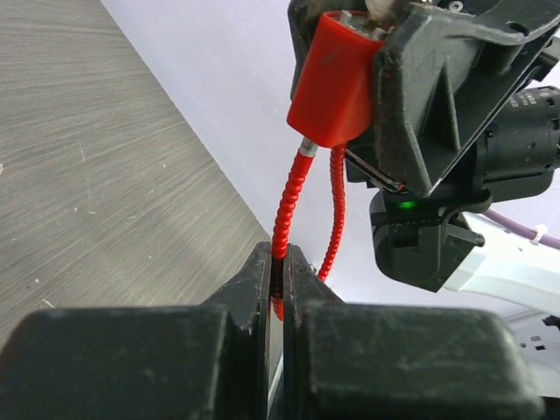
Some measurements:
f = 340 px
pixel 221,80 distance to camera:
24.3 in
3D dist pixel 41,252 to pixel 484,168:
14.5 in
depth reading for pixel 41,100:
15.1 in
pixel 157,156 to pixel 221,80 straight line:
8.2 in
pixel 157,156 range from camera:
19.7 in
